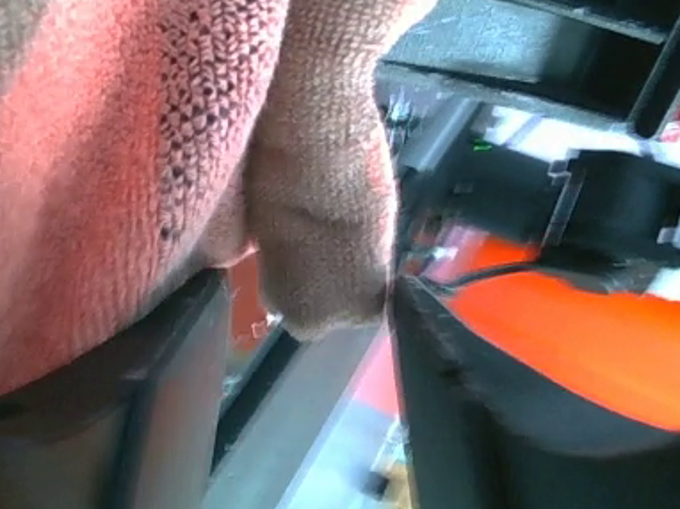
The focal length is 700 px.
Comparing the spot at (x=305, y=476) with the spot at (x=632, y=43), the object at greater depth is the spot at (x=305, y=476).
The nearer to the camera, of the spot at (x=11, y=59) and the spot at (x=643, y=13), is the spot at (x=11, y=59).
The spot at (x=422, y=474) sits 10.5 centimeters from the camera.
